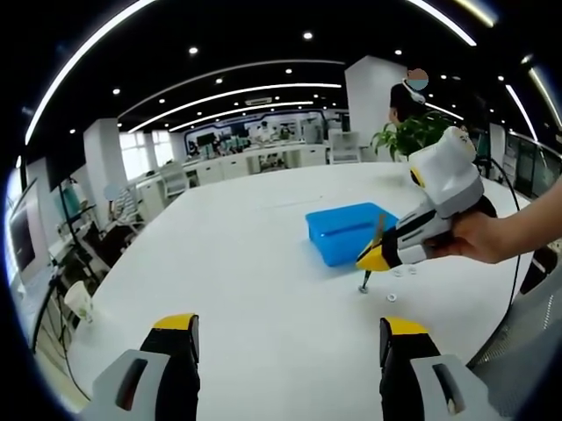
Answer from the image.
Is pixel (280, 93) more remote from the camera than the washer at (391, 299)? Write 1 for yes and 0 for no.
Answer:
1
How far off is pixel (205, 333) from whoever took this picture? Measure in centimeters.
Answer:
I'd say 21 centimeters.
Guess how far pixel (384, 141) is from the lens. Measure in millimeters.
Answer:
The camera is 630 millimeters from pixel (384, 141).
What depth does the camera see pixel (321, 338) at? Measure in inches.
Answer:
Somewhere near 8 inches.
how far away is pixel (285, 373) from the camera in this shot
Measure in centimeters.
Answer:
The camera is 16 centimeters from pixel (285, 373).
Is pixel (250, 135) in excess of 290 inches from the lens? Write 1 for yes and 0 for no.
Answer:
0
